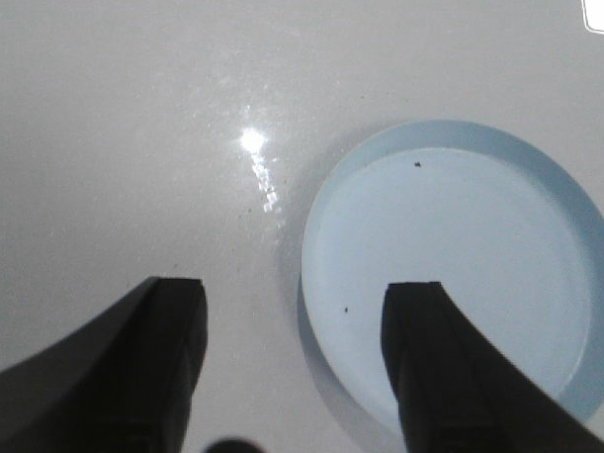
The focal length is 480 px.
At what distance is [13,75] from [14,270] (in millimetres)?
128

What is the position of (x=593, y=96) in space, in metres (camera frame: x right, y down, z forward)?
(0.207, -0.092, 0.344)

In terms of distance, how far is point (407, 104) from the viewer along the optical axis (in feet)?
1.074

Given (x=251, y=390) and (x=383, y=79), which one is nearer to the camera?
(x=251, y=390)

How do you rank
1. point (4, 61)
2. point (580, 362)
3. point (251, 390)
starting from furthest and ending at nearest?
point (4, 61)
point (580, 362)
point (251, 390)

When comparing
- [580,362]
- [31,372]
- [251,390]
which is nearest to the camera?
[31,372]

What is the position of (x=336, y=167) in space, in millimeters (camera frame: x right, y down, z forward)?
(21, -36, 292)

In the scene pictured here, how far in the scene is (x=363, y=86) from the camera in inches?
12.93

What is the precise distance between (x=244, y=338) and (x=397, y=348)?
0.179 m

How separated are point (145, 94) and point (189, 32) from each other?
57mm

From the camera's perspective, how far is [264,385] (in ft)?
0.860

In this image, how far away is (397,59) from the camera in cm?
33.8

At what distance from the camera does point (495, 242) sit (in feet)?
0.989

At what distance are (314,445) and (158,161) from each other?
183 millimetres

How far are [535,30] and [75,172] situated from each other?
33.6cm

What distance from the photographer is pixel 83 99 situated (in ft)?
0.999

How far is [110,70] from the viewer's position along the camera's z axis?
0.313m

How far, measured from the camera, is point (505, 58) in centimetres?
34.7

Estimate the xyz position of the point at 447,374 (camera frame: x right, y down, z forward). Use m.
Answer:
(0.025, 0.025, 0.084)

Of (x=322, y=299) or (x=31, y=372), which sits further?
(x=322, y=299)

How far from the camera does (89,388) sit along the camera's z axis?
0.075 metres

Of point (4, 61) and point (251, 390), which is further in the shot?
point (4, 61)

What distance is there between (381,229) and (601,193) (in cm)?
15.2
